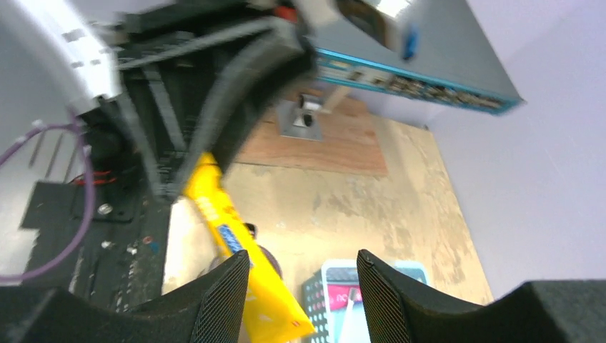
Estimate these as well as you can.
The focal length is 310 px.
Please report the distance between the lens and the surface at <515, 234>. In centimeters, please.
69.6
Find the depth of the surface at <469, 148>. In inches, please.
32.7
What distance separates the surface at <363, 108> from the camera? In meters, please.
0.811
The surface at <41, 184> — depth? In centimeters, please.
40.0
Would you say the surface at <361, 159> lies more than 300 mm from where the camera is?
Yes.
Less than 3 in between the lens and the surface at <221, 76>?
No.
